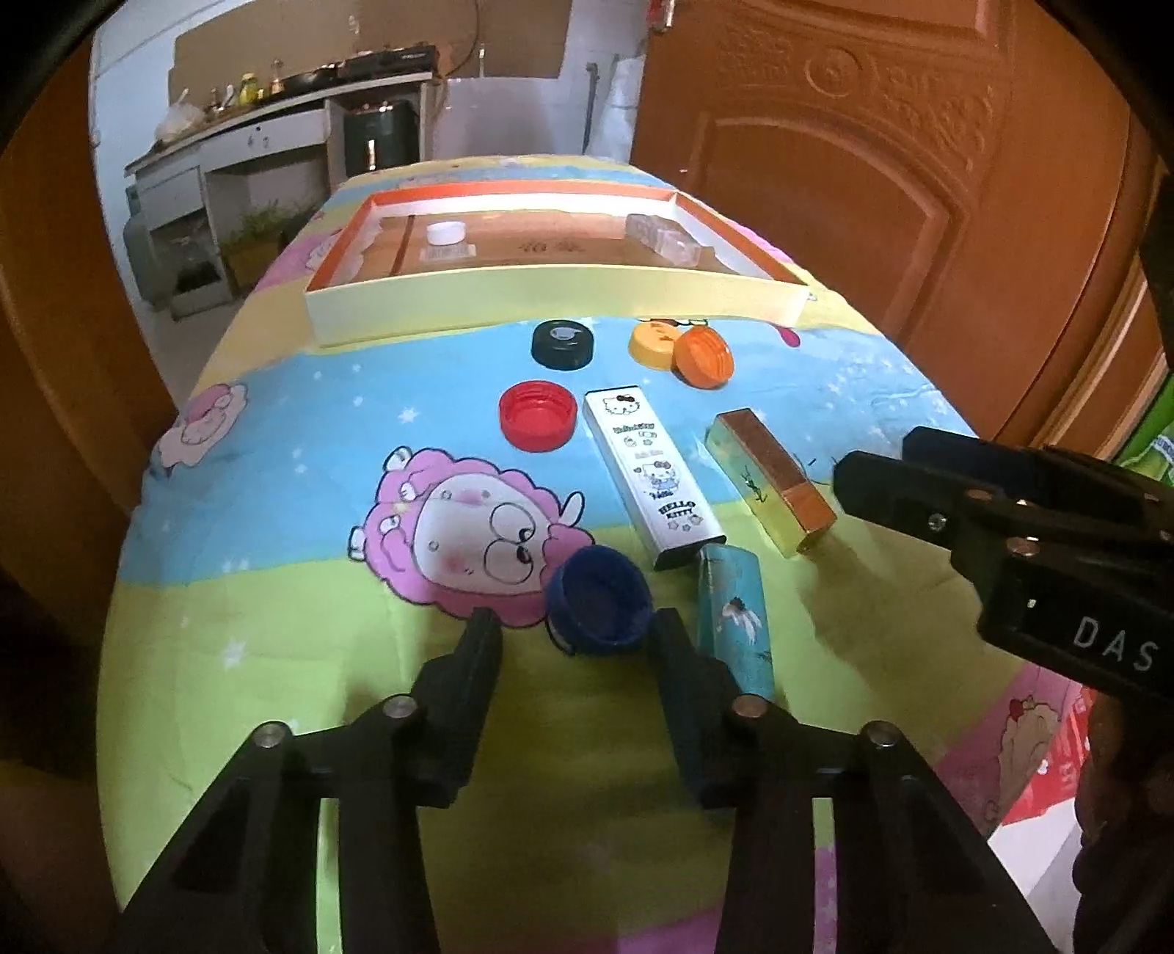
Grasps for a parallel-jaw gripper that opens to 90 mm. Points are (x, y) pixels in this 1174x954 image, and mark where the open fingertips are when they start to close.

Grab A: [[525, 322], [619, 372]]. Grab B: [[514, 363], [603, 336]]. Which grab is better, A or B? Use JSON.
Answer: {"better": "B", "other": "blocked"}

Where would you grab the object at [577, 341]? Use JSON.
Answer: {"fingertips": [[509, 343], [614, 354]]}

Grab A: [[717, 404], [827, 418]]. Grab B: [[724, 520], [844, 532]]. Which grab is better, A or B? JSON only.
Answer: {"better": "B", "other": "misses"}

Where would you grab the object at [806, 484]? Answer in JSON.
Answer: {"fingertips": [[698, 497], [798, 451]]}

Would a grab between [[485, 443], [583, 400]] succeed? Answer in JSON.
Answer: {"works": false, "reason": "blocked"}

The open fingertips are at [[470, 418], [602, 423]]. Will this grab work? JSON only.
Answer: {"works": false, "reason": "blocked"}

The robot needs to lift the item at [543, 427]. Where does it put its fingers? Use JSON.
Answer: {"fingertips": [[492, 470], [567, 377]]}

